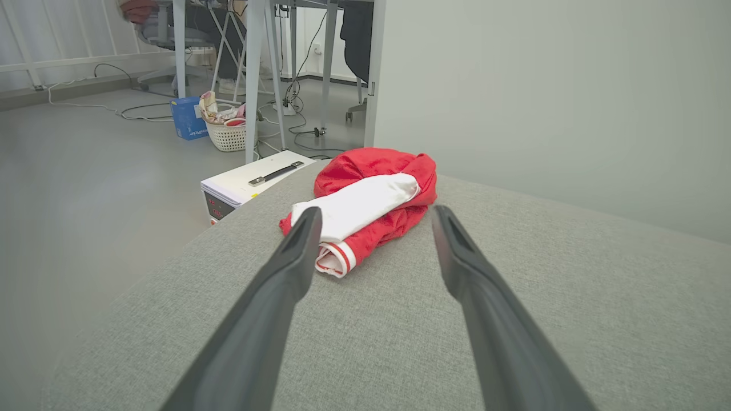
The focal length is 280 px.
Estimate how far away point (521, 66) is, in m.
0.557
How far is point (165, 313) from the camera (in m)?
0.238
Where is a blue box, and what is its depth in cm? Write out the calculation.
Pixel: (191, 129)
Edges: (183, 98), (193, 138)
Span in the image = sqrt((193 - 183)^2 + (138 - 98)^2) = 41 px
Real span: about 20.4 cm
Distance = focal length * real span / span in the image = 280 * 20.4 / 41 = 139.3 cm
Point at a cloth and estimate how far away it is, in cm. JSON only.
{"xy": [372, 200], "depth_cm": 28.2}
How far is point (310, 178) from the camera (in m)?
0.468
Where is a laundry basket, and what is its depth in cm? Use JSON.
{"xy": [227, 136], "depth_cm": 132.5}
